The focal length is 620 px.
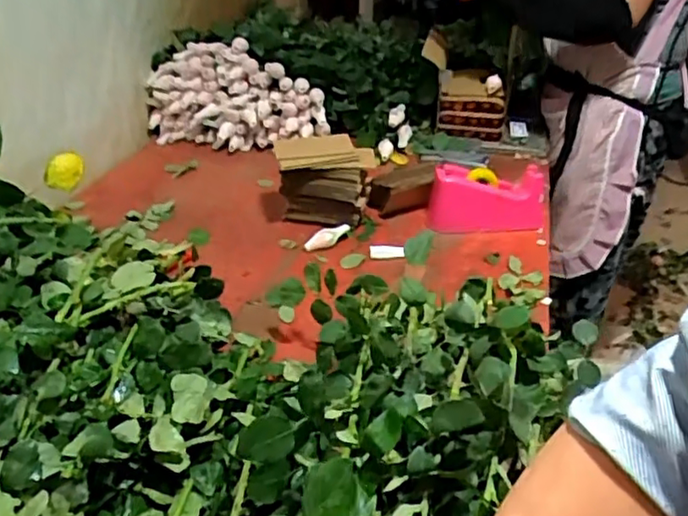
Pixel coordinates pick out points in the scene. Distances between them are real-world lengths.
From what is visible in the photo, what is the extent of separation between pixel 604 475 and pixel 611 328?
220.7 cm

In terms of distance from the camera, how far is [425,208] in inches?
47.11

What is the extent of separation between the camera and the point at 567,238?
149.6cm

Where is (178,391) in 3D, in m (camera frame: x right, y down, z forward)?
(-0.190, 0.153, 0.714)

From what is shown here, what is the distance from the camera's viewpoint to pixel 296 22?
6.304 ft

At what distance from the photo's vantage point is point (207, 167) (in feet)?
4.525

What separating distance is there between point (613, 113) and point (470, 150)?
331 mm

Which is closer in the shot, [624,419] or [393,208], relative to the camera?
[624,419]

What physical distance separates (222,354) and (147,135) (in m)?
0.850

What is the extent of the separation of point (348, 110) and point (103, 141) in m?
0.597

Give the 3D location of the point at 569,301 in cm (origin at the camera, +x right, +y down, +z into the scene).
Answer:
(58.9, 11.4, 162.2)

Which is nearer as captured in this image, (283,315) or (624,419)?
(624,419)

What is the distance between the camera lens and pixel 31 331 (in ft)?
2.082

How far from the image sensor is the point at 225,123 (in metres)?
1.445

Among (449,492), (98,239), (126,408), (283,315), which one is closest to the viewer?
(449,492)

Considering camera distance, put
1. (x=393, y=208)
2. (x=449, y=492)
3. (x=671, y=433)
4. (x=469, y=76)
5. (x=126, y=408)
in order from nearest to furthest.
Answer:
(x=671, y=433) → (x=449, y=492) → (x=126, y=408) → (x=393, y=208) → (x=469, y=76)

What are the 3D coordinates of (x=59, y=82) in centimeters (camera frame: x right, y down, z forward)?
(-62.6, -38.6, 137.2)

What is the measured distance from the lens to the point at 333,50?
5.529 ft

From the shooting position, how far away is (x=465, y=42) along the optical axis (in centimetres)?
169.8

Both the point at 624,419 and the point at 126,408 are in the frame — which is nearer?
the point at 624,419

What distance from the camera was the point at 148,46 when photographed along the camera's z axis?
1.427 metres

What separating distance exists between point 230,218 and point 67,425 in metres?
0.652

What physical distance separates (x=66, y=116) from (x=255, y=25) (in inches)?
19.28
